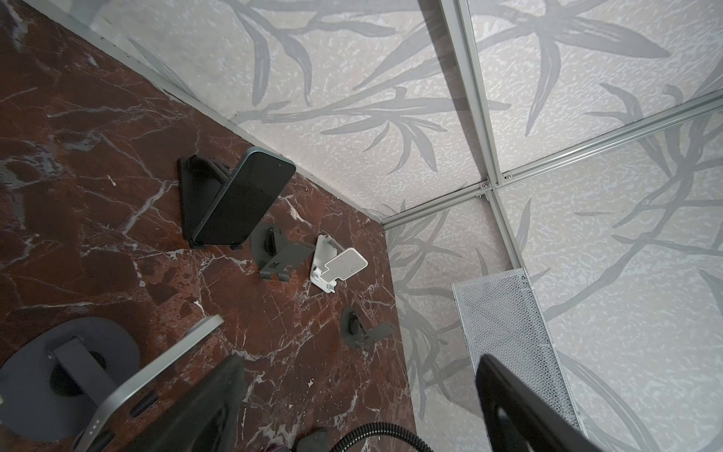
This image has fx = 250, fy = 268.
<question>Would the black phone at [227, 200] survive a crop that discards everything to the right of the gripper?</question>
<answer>yes</answer>
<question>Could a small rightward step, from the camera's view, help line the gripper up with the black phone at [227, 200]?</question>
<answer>no</answer>
